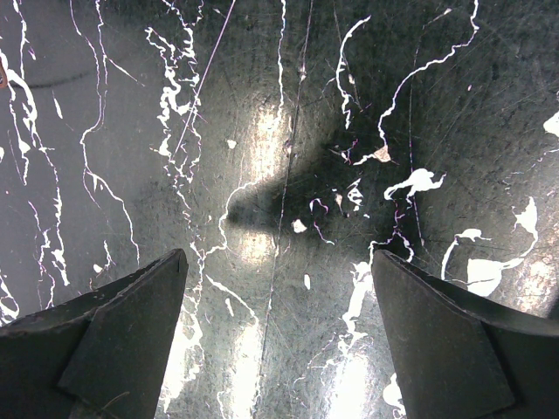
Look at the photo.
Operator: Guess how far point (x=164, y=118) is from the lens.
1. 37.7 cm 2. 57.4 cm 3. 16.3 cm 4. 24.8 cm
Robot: 3. 16.3 cm
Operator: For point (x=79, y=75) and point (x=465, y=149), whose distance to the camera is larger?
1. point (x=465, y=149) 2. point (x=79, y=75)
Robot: 2. point (x=79, y=75)
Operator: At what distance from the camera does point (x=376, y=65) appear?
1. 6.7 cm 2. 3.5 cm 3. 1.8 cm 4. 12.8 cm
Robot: 4. 12.8 cm
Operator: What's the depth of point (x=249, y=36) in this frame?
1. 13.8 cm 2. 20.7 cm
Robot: 1. 13.8 cm
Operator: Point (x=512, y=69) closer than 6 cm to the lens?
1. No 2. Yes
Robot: 1. No
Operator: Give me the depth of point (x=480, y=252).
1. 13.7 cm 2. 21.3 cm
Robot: 1. 13.7 cm
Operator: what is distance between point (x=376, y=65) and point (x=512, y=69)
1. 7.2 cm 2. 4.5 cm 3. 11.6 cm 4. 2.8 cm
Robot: 2. 4.5 cm
